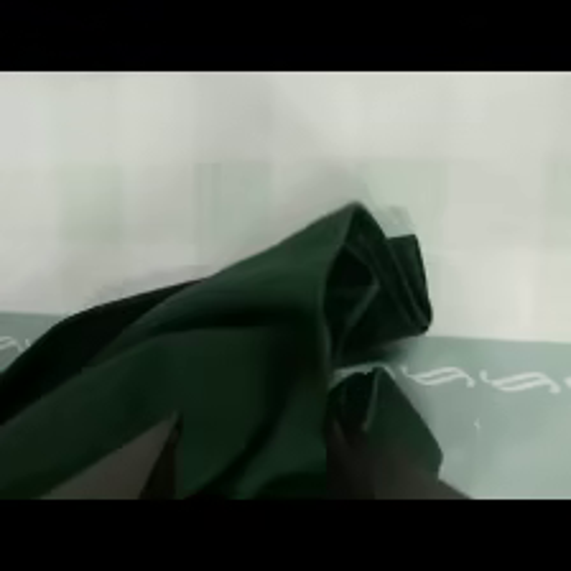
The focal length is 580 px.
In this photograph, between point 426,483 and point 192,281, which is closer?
point 426,483

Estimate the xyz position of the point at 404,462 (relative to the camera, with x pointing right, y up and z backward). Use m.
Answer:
(0.041, -0.038, -0.152)

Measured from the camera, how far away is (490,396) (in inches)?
10.82

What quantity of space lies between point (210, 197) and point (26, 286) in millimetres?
126

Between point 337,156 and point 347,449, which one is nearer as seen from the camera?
point 347,449

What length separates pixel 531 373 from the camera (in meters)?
0.27

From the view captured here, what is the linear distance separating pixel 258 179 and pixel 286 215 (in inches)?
0.87

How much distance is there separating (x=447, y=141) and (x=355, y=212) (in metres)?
0.05

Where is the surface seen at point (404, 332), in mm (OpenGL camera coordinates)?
(73, -7, -274)

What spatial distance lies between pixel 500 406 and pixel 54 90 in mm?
273

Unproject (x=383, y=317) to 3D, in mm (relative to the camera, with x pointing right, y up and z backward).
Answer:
(63, 0, -272)

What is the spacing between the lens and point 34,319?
34.3 centimetres

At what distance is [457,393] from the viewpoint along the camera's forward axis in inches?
10.98

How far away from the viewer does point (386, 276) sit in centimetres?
26.6

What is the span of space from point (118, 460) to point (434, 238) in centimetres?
18.0

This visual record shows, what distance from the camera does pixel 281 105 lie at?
0.897 feet

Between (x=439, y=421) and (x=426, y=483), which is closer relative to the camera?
(x=426, y=483)

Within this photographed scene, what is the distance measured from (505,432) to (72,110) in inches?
10.57

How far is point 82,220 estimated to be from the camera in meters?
0.32

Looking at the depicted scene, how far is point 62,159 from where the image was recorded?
0.31 metres

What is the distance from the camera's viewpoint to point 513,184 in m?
0.25
